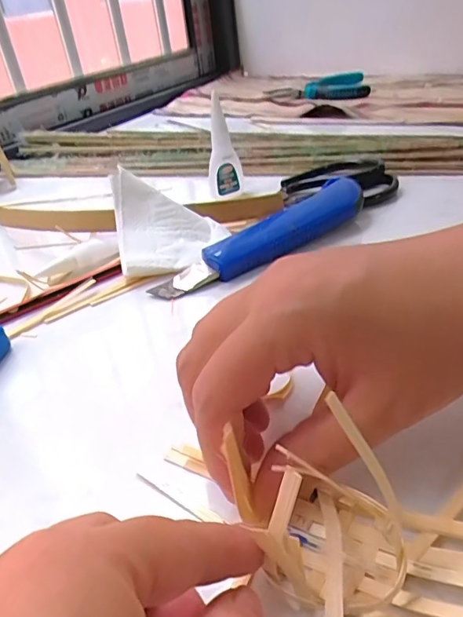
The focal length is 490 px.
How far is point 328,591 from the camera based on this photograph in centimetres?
14.4

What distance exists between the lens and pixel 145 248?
13.52 inches

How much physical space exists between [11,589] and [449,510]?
14.3 cm

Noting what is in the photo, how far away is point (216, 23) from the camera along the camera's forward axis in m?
0.82

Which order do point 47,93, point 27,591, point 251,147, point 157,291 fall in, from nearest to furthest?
point 27,591 < point 157,291 < point 251,147 < point 47,93

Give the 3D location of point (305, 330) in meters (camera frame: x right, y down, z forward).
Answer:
(0.023, 0.007, 0.154)

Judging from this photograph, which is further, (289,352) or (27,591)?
(289,352)

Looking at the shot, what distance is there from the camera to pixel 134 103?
2.450ft

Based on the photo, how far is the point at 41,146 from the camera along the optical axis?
1.926ft

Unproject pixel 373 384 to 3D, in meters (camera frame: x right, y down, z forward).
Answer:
(0.046, 0.025, 0.160)

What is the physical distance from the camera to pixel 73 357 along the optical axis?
283 mm

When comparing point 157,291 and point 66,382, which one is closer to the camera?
point 66,382

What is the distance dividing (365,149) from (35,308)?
32.1 cm

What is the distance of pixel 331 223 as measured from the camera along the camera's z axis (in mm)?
348

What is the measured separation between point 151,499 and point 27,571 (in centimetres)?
10.7

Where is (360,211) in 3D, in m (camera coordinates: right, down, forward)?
(0.101, -0.076, 0.386)

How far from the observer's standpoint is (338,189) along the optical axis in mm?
366

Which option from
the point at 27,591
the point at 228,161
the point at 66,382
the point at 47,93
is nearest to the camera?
the point at 27,591

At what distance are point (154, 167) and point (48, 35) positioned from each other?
0.38 meters

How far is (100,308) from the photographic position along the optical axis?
1.032 feet

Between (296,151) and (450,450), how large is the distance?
0.35 metres

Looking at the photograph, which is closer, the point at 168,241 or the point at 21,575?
the point at 21,575

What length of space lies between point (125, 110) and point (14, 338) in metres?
0.53
